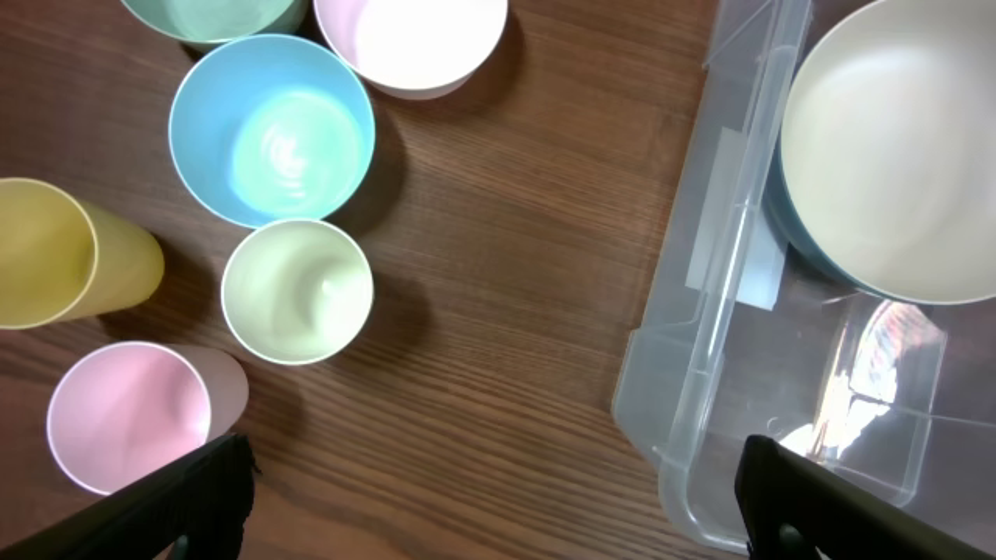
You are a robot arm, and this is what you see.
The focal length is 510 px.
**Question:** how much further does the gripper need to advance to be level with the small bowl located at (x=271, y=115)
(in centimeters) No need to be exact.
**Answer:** approximately 29 centimeters

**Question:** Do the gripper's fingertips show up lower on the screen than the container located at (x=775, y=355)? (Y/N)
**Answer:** Y

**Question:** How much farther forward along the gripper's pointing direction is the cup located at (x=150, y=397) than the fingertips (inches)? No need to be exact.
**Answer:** approximately 7 inches

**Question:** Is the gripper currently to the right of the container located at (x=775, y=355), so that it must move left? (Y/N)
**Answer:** N

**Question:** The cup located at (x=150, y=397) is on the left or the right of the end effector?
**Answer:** left

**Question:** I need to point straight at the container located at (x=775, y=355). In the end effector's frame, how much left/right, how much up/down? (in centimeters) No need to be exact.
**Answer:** 20 centimeters right / 14 centimeters down

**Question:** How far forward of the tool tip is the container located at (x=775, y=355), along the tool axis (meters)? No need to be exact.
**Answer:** approximately 0.24 meters

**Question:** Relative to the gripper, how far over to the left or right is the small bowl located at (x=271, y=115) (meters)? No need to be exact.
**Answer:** 0.16 meters left

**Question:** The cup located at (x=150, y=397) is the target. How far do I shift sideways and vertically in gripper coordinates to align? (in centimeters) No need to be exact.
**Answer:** 22 centimeters left / 13 centimeters down

